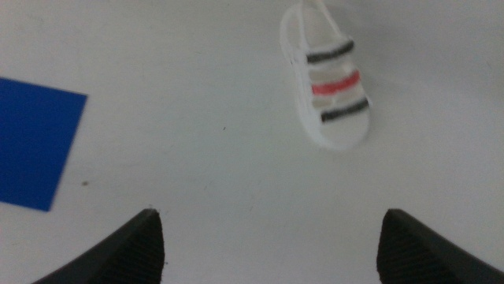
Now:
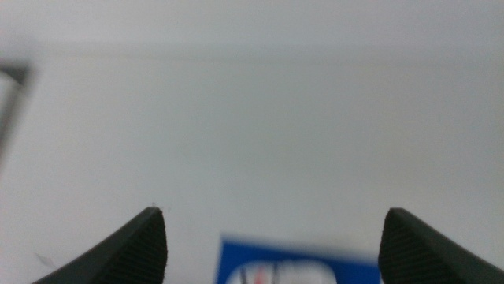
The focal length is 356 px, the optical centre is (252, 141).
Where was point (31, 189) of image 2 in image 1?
out of view
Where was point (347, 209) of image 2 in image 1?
[67, 23]
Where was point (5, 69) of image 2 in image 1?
out of view
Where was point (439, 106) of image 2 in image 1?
out of view
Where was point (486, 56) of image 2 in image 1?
out of view
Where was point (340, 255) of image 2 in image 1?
[41, 83]
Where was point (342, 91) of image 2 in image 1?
out of view
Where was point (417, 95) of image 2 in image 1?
out of view
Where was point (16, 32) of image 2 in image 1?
out of view
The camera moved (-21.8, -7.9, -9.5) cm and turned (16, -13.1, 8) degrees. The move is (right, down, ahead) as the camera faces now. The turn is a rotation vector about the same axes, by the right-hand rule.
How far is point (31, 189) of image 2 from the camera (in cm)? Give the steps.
Match in image 1: out of view, so can't triangulate
Estimated depth ≈ 57.1 cm
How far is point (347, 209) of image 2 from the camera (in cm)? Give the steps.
Match in image 1: (67, 23)
Lens distortion: small
Corrected for the turn = (67, 23) rotated by (-16, 13.1, -8) degrees = (160, 150)
Shift in x = 160 - 347 = -187 px
Pixels from centre = 160 - 252 = -92 px
Depth = (focal length · move right - pixels from centre · move ahead) / shift = (356 · (-21.8) - (-92) · (-9.5)) / (-187) = (-7760.8 - 874) / (-187) = -8634.8 / (-187) = 46.2 cm
